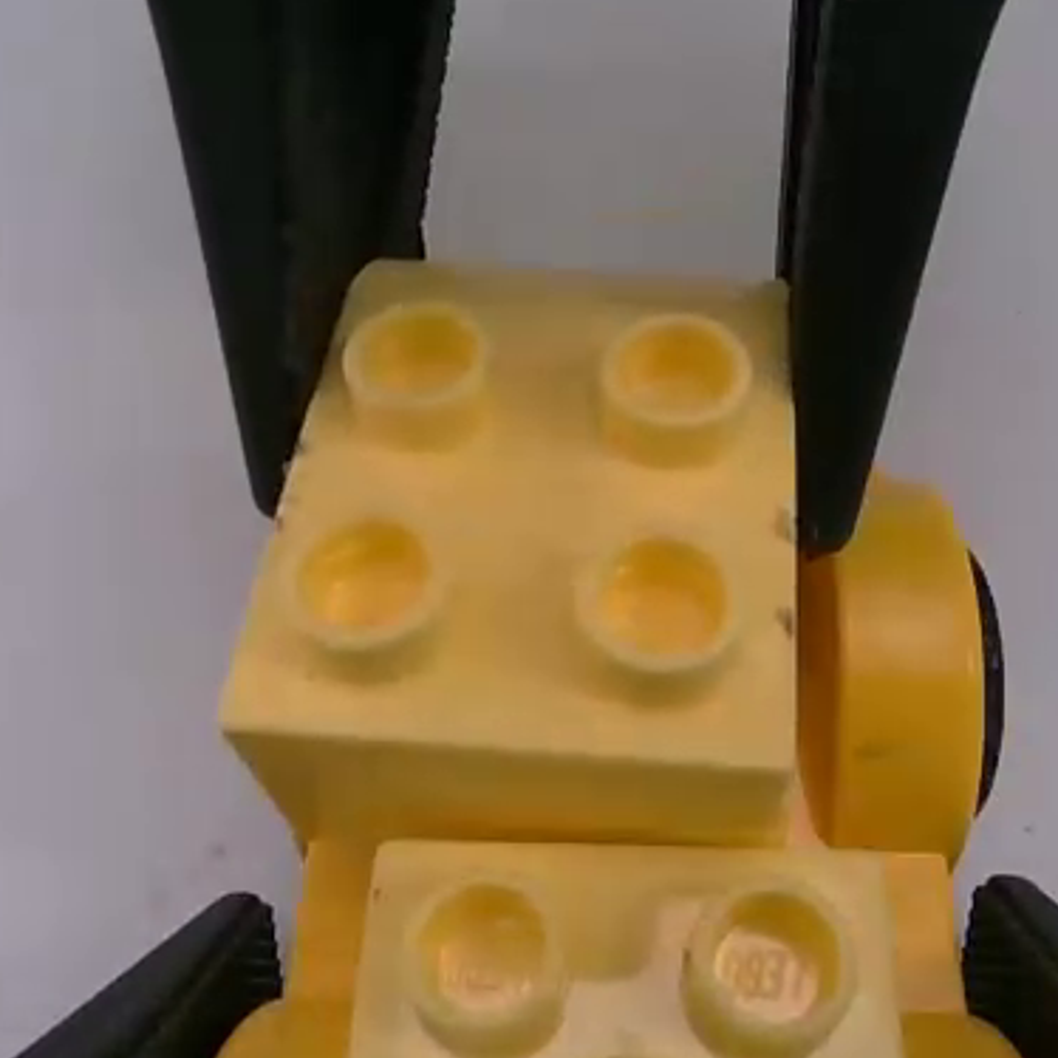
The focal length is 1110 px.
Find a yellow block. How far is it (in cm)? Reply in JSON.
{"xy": [635, 997], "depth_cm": 6.4}
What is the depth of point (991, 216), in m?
0.159
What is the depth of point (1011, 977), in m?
0.082
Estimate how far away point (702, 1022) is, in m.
0.063
